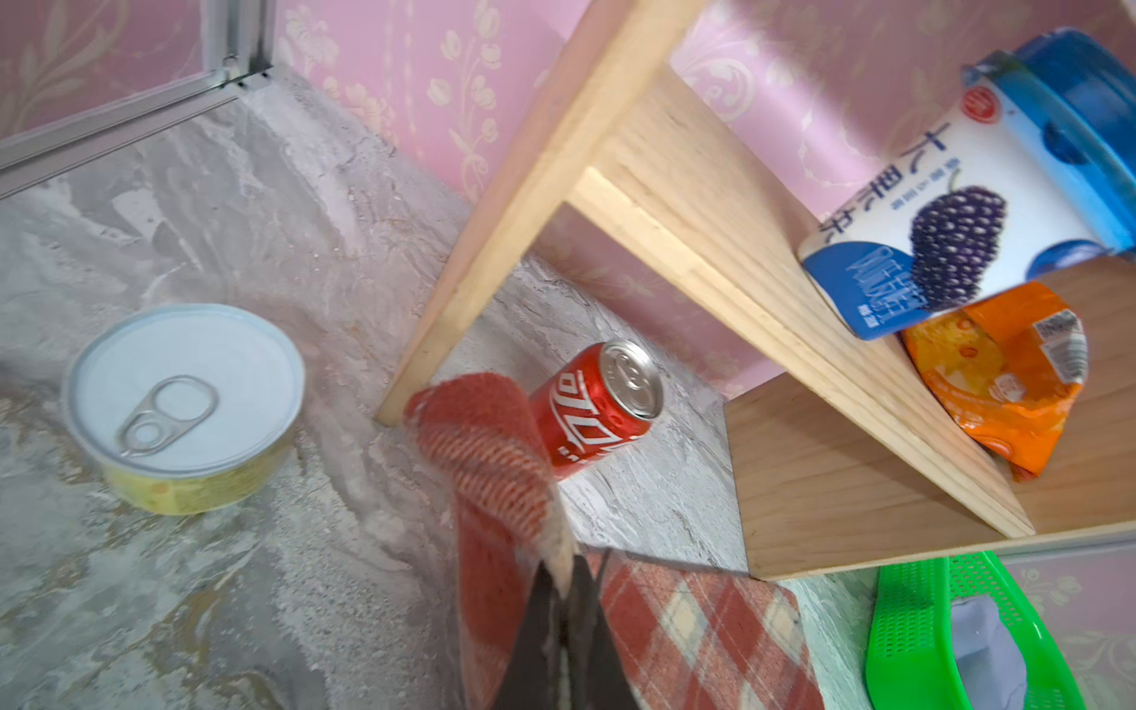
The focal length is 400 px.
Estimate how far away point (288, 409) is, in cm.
18.3
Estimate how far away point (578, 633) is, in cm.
7.0
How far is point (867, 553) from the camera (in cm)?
33.1
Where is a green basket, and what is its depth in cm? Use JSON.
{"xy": [913, 671], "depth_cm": 38.7}
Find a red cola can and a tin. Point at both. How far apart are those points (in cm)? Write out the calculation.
Red cola can: at (597, 405), depth ~ 24.1 cm
Tin: at (183, 388), depth ~ 16.6 cm
Offset in the image plane ~ 18.0 cm
Depth offset = 24.1 - 16.6 = 7.5 cm
Total distance = sqrt(offset in the image plane**2 + depth offset**2) = sqrt(18.0**2 + 7.5**2) = 19.5 cm
